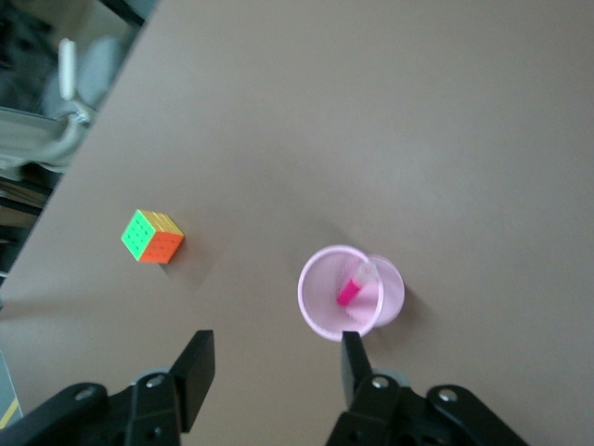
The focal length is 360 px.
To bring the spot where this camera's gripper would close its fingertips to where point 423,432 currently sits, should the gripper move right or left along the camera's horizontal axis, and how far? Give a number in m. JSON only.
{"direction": "right", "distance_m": 0.046}

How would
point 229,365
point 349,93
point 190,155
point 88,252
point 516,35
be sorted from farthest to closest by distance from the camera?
point 88,252, point 190,155, point 229,365, point 349,93, point 516,35

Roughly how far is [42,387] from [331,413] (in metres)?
0.664

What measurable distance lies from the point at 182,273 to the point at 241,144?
229 millimetres

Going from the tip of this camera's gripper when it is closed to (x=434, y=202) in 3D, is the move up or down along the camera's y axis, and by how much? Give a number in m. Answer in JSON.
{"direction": "up", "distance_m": 0.090}

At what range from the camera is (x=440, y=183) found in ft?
1.336

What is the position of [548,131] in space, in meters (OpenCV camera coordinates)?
(0.252, -0.097, 0.361)

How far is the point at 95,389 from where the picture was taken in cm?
10.8

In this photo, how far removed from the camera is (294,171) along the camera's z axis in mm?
505

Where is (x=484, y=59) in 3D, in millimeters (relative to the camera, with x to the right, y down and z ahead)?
(207, -188, 399)

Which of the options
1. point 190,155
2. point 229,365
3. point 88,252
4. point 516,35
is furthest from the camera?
point 88,252

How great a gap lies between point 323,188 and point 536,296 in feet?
0.877

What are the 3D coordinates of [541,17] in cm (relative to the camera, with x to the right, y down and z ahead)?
(25.5, -22.1, 37.7)

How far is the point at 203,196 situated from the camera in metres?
0.583

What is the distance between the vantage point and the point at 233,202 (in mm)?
552

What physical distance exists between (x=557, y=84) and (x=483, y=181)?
118 millimetres

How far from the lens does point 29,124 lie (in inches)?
42.79

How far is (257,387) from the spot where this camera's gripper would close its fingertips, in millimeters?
366

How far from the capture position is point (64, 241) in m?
0.770

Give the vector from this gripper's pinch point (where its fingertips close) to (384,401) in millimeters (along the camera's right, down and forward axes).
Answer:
(35, -12, -61)

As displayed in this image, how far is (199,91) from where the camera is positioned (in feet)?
2.030

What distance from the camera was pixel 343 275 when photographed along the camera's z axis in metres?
0.439

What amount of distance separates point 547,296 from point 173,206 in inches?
21.28

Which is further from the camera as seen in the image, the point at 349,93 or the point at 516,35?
the point at 349,93

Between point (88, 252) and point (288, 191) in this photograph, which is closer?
point (288, 191)

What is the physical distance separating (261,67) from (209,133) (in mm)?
135

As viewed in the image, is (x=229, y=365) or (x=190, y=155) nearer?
(x=229, y=365)
